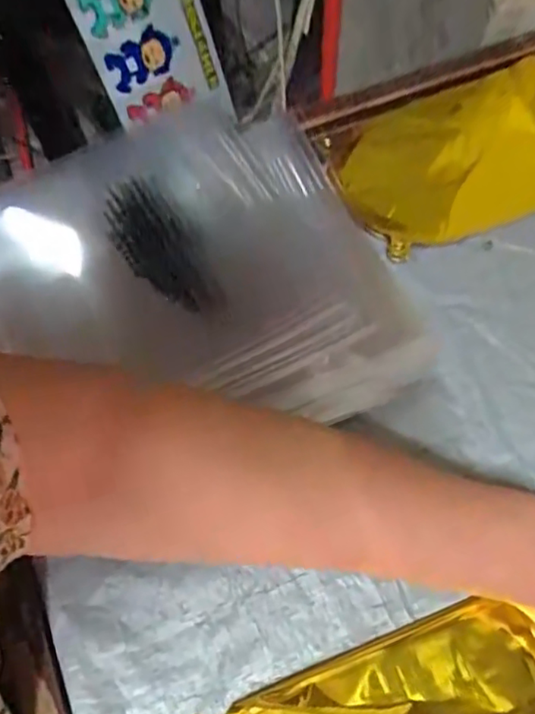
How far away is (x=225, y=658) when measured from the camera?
0.972 ft

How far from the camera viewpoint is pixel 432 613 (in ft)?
1.003

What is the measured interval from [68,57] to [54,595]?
14.22 inches

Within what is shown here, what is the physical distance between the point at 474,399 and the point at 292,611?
6.71 inches

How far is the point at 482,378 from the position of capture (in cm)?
37.9

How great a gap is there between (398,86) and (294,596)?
1.274 feet

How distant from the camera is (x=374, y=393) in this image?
0.360 meters

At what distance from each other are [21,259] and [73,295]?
0.048m

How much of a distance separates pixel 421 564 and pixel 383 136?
33.5cm

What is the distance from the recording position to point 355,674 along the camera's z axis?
0.944 feet

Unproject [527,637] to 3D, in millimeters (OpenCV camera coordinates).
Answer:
(138, 149, 301)

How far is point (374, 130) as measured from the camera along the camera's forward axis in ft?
1.574

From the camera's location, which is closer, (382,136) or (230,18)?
(382,136)

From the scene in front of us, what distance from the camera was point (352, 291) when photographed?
37.7 centimetres

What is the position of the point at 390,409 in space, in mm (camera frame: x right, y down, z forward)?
(74, 32, 359)

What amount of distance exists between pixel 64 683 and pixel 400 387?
9.64 inches

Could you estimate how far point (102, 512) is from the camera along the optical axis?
24.5 centimetres

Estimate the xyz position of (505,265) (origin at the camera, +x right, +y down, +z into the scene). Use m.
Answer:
(0.162, -0.060, 0.417)

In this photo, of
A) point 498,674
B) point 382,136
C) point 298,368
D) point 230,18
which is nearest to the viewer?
point 498,674

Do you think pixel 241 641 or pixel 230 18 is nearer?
pixel 241 641

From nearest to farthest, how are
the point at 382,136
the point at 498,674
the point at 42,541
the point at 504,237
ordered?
the point at 42,541 < the point at 498,674 < the point at 504,237 < the point at 382,136

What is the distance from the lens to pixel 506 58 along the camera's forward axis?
0.504 m
